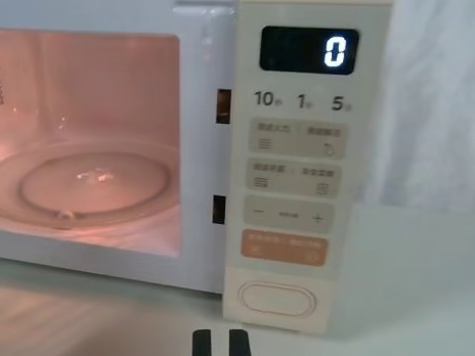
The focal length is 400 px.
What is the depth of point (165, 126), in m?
0.586
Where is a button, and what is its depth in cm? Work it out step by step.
Pixel: (288, 214)
Edge pixels: (243, 209), (332, 219)
Apparent size = sqrt((332 - 243)**2 + (219 - 209)**2) = 90 px
Physical size ~ 5.8 cm
Depth = focal length * physical size / apparent size = 400 * 5.8 / 90 = 25.8 cm
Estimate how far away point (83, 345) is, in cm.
31.2
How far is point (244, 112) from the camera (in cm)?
24.4
